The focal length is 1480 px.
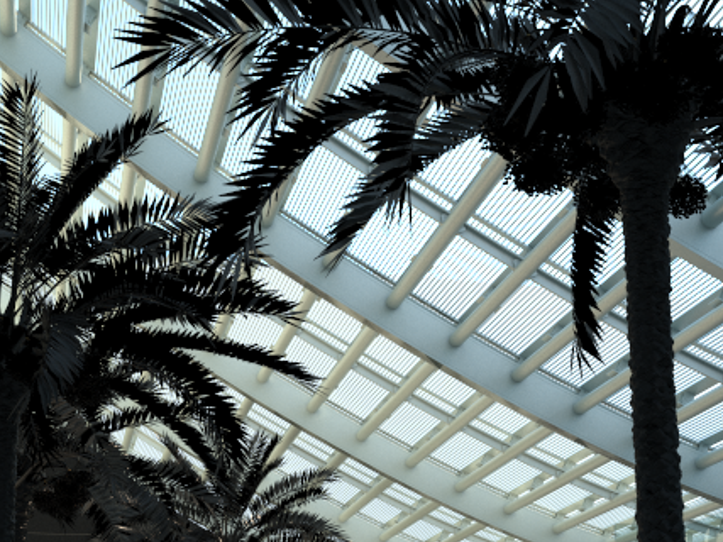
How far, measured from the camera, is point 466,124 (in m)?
8.88

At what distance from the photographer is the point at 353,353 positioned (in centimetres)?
2186

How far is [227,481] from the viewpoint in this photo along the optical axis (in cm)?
1390

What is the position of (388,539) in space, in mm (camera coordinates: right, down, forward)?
(519, 5590, 30805)

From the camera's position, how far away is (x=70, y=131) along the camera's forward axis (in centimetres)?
2102

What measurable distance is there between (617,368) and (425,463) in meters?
7.42

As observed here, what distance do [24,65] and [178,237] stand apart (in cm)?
818

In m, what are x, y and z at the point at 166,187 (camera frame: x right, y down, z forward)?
(-2.42, -1.01, 19.62)

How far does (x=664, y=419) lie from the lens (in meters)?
7.34

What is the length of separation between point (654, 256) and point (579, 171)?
96cm

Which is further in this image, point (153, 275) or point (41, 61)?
point (41, 61)

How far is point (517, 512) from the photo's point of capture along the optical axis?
25552 mm

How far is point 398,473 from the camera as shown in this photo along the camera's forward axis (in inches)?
998

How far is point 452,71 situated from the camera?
27.6 feet

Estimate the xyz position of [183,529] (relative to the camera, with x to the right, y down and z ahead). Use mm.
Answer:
(-3164, 4573, 26469)

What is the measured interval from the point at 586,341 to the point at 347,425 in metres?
16.0

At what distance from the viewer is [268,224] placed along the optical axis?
19.6 m

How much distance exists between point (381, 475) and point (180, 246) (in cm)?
1383

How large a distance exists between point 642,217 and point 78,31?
11887mm
